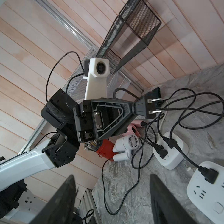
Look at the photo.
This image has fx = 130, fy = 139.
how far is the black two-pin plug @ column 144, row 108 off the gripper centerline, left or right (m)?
Right 0.038 m.

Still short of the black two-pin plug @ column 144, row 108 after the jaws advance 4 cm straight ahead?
Yes.

